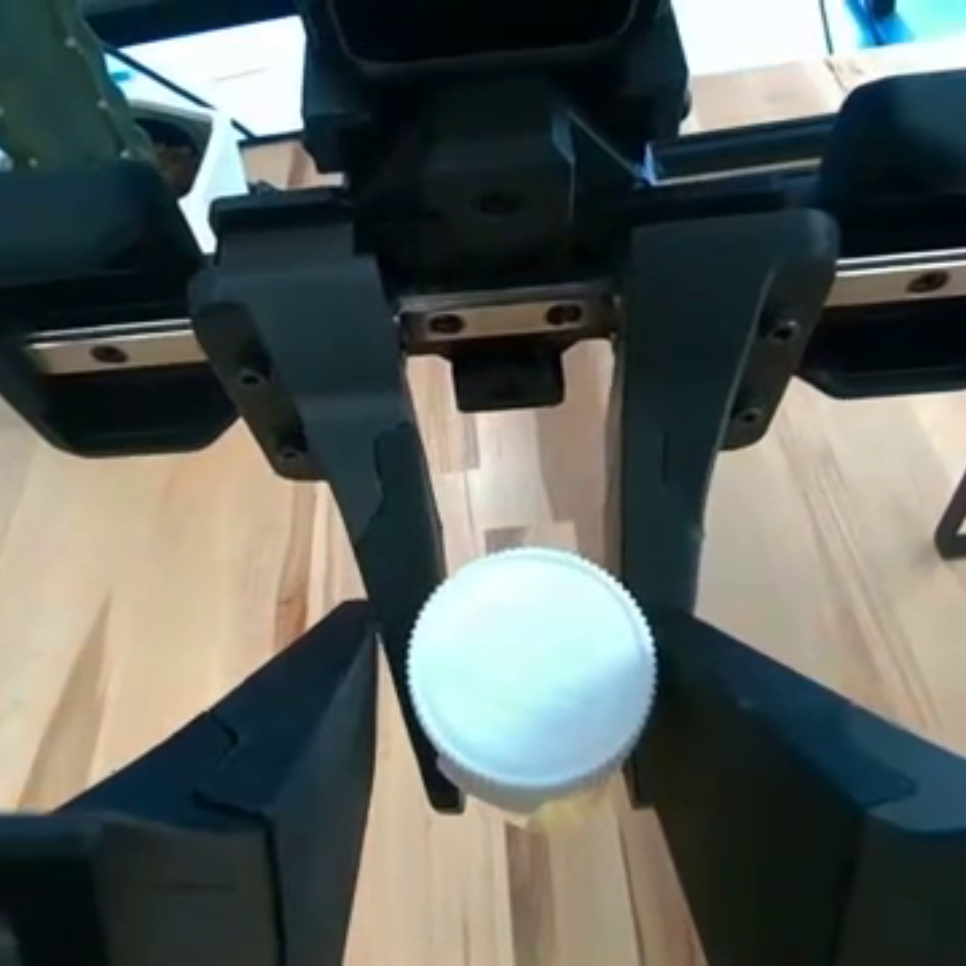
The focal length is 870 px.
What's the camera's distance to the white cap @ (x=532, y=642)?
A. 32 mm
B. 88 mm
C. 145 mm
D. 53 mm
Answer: B
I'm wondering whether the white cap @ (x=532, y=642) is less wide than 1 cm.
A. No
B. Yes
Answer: A
